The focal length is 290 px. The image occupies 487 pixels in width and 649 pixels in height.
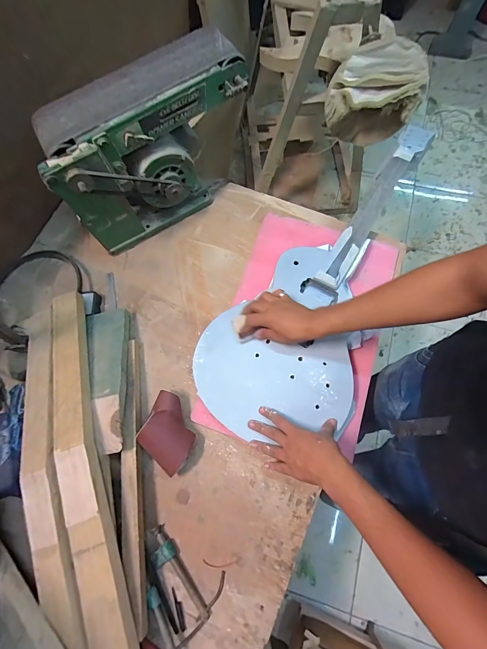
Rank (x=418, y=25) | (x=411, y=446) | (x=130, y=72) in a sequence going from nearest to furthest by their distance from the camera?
(x=411, y=446), (x=130, y=72), (x=418, y=25)

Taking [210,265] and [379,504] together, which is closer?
[379,504]

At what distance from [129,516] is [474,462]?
54.4 cm

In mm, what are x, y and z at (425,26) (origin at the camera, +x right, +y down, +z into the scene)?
(1137, -1858, 1784)

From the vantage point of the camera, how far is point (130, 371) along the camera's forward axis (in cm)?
61.8

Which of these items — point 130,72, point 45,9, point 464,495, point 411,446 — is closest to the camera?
point 464,495

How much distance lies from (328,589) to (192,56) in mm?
1635

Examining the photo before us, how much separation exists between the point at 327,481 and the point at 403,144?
2.772ft

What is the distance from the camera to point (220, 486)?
0.566 metres

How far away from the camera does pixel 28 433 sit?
1.680 ft

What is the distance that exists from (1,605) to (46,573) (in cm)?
6.5

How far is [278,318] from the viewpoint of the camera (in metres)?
0.524

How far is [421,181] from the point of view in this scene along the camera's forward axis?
1.566 meters

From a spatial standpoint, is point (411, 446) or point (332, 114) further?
point (332, 114)

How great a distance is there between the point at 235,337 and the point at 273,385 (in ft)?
0.402

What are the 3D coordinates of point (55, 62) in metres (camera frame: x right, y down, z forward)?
(-0.482, -0.672, 0.734)

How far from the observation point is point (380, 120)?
0.817 meters

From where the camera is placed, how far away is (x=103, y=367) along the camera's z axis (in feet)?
1.928

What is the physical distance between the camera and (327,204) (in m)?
1.578

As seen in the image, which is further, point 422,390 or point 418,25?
point 418,25

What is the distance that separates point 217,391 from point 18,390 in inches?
16.84

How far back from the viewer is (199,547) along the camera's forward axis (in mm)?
534

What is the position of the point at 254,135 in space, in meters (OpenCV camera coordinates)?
(0.057, -1.001, 1.513)
